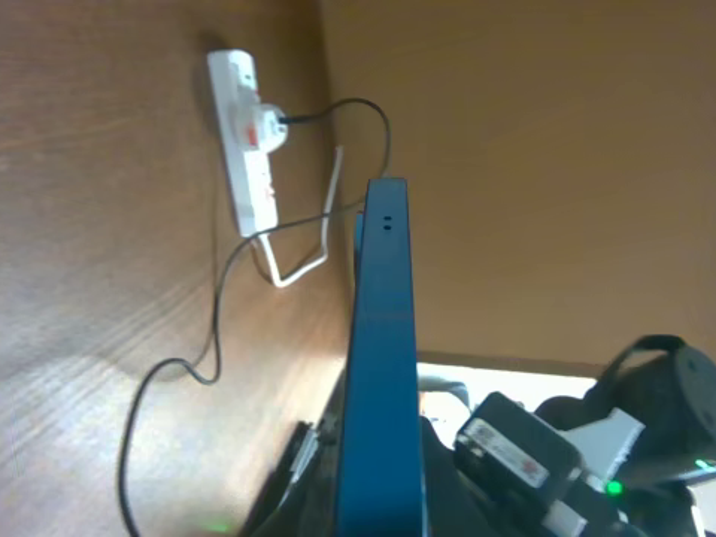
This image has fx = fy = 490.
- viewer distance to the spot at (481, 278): 95 centimeters.
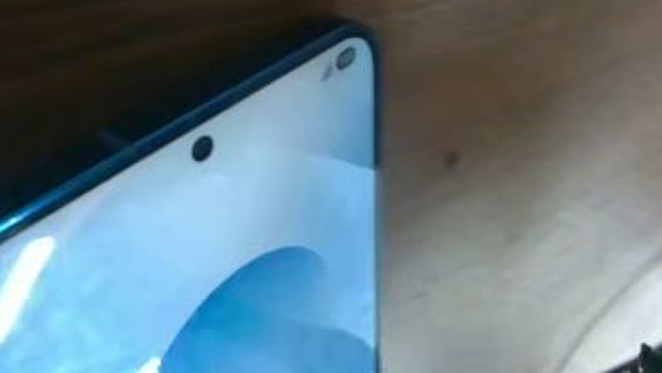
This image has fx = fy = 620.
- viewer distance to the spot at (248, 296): 11 centimeters.
